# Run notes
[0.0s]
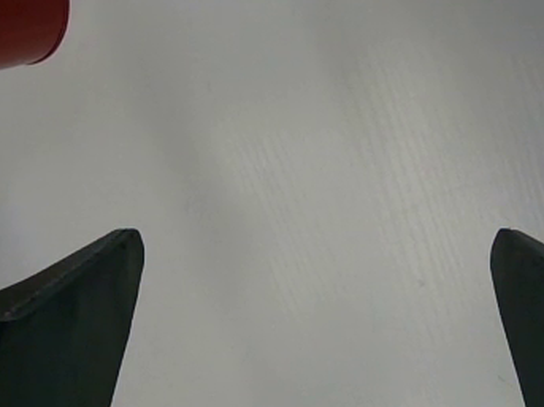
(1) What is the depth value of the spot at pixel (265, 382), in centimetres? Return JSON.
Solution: {"result_cm": 35.1}
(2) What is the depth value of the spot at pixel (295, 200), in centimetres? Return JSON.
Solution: {"result_cm": 29.4}
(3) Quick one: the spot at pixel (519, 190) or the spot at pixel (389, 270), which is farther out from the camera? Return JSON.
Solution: {"result": "spot at pixel (389, 270)"}
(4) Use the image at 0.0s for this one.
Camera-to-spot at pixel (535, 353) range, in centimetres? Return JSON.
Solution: {"result_cm": 11.9}
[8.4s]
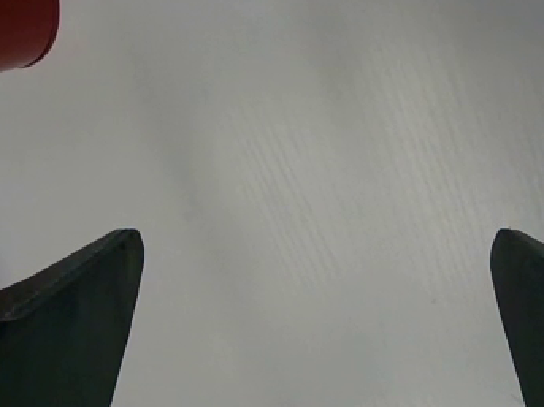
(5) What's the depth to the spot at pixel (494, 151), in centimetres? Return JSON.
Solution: {"result_cm": 22.0}
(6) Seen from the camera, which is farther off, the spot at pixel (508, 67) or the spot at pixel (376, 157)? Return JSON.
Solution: {"result": "spot at pixel (376, 157)"}
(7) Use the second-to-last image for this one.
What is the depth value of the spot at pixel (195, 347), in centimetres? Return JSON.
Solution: {"result_cm": 37.0}
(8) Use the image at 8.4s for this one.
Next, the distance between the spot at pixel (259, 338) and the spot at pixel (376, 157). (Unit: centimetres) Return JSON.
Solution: {"result_cm": 12.8}
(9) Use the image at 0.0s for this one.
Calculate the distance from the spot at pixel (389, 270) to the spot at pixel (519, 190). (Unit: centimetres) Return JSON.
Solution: {"result_cm": 7.2}
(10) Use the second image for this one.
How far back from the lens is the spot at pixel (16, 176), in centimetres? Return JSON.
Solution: {"result_cm": 37.8}
